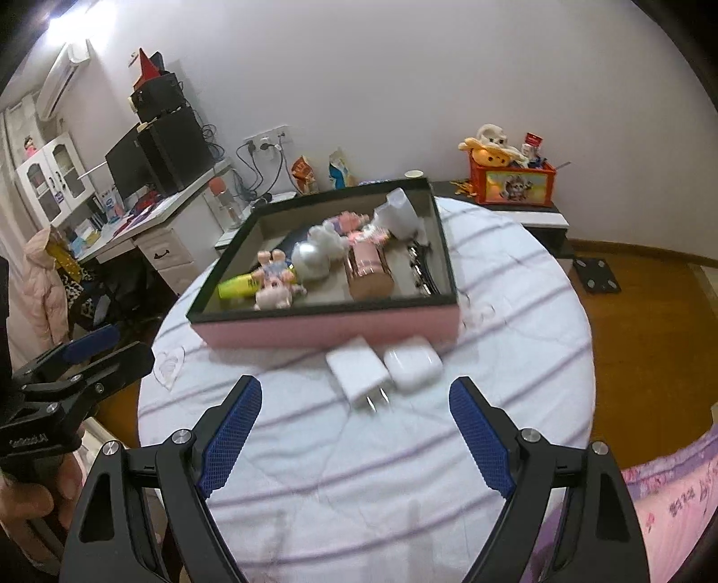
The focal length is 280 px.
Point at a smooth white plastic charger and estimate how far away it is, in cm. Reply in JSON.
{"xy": [359, 372], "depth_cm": 22.4}
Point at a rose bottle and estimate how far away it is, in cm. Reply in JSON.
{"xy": [368, 269], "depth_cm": 26.1}
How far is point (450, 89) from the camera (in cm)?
80.4
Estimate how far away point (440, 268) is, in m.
0.295
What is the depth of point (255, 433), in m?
0.222
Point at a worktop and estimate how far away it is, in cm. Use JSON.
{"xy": [516, 314], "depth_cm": 23.9}
